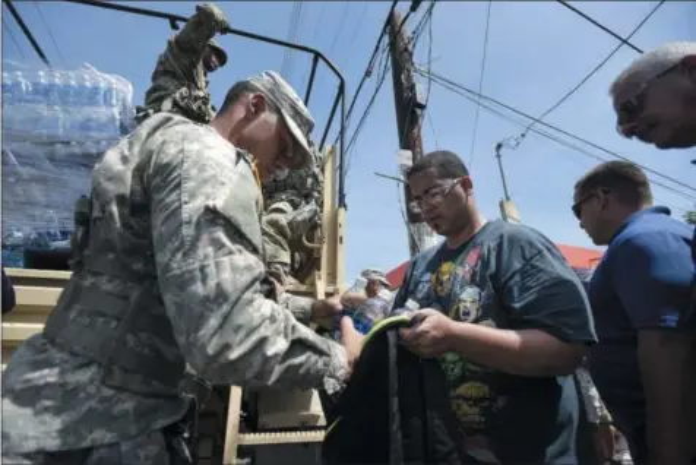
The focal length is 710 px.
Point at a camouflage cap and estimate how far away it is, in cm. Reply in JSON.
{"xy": [288, 114], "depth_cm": 145.0}
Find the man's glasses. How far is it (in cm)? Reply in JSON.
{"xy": [433, 196], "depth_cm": 169.8}
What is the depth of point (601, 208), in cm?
186.2
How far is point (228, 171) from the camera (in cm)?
124.2
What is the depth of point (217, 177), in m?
1.22
